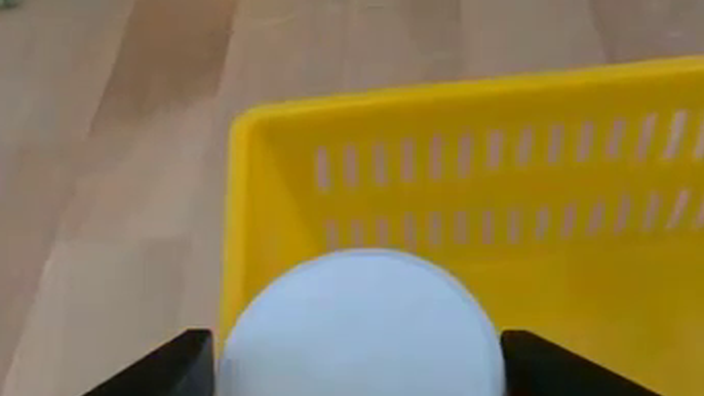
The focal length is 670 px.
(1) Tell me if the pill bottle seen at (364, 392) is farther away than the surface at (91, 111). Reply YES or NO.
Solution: NO
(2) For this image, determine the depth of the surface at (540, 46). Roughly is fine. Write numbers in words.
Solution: Twenty-six centimetres
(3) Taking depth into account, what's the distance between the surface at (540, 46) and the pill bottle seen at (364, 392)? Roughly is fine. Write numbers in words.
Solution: Twenty centimetres
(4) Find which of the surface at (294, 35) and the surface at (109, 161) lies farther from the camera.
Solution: The surface at (294, 35)
